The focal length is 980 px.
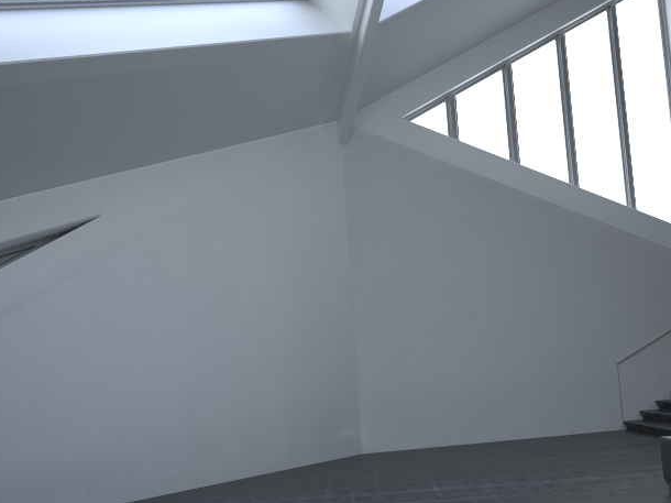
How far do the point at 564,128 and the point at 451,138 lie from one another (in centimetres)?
284

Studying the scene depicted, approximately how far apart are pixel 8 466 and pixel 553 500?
19.4ft

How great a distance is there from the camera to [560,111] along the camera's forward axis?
19.9 meters

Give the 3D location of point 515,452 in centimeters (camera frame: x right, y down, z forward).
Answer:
(285, 318, 1537)

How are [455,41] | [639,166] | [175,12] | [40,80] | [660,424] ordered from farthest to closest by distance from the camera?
[639,166]
[455,41]
[660,424]
[175,12]
[40,80]

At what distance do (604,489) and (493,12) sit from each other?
10.6 m

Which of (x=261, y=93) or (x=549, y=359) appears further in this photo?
(x=549, y=359)

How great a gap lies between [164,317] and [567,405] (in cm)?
860

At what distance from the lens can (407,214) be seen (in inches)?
709

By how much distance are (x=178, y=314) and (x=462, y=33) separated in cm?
819

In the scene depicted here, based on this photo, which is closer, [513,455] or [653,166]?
[513,455]

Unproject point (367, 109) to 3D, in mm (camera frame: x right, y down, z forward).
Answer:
(607, -2638, 18096)

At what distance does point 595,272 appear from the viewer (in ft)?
62.0

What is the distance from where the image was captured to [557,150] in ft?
64.7

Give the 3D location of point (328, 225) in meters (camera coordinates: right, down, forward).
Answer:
(-0.12, -0.46, 17.13)

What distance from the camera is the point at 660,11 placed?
68.2 ft

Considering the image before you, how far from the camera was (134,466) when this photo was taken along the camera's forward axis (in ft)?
41.1

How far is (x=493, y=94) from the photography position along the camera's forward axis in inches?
768

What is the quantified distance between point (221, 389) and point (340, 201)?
4.78m

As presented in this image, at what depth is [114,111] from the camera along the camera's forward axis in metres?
12.3

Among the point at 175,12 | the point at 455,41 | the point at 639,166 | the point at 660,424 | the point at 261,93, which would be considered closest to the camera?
the point at 175,12

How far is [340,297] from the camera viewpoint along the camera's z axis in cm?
1718
